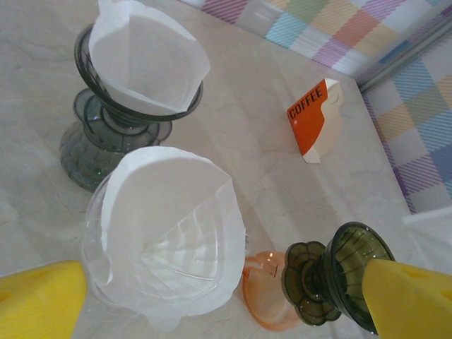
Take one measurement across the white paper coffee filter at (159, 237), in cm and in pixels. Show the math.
True size ≈ 9.0 cm
Endpoints: (101, 227), (244, 252)
Size in the image = √((244 − 101)² + (252 − 227)²) = 145 px
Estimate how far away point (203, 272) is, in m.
0.19
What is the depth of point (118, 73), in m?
0.24
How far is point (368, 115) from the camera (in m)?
0.82
